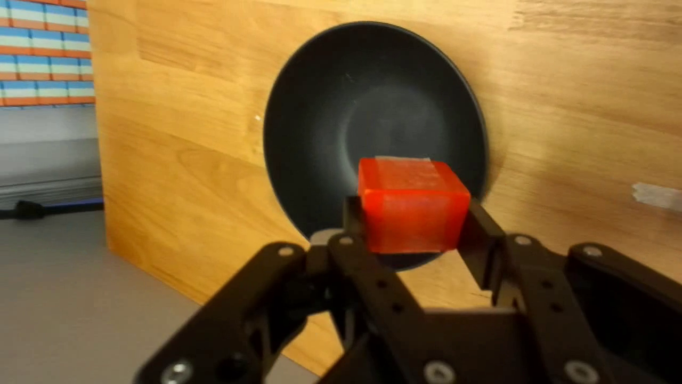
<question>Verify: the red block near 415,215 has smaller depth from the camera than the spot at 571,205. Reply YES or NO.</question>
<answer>YES</answer>
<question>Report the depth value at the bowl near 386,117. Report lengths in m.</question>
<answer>Somewhere near 0.309 m.</answer>
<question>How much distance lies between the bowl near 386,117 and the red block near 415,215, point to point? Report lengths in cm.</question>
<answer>I'd say 17.1 cm.</answer>
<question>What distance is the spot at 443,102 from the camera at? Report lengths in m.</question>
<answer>Somewhere near 0.276 m.</answer>
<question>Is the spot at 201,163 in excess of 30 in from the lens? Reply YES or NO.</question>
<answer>NO</answer>
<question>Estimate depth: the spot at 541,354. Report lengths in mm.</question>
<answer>The depth is 73 mm.</answer>
